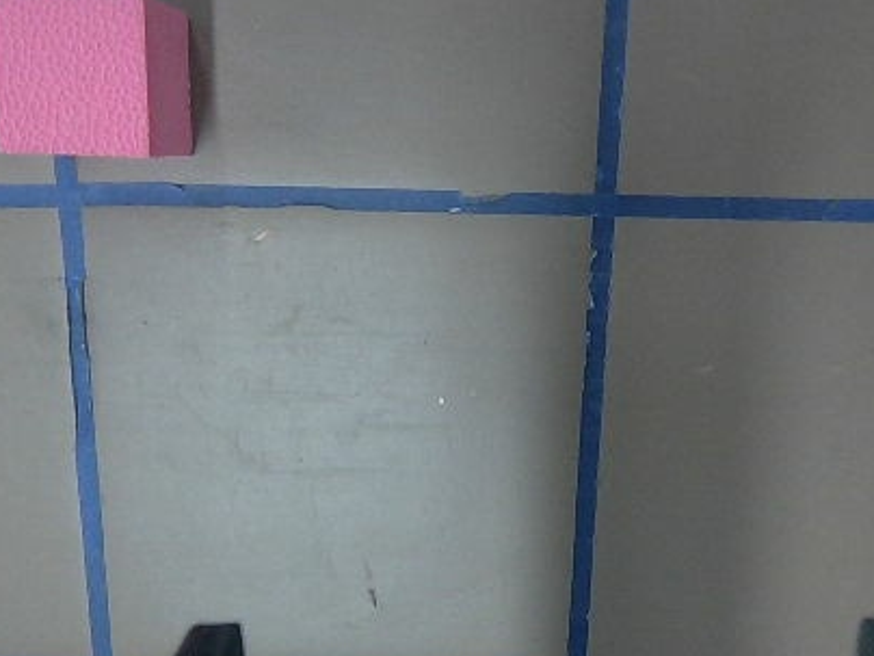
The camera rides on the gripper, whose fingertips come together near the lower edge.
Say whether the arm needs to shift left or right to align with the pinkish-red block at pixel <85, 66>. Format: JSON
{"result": "left"}
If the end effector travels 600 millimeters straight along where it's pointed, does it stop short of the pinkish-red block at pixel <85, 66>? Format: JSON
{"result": false}
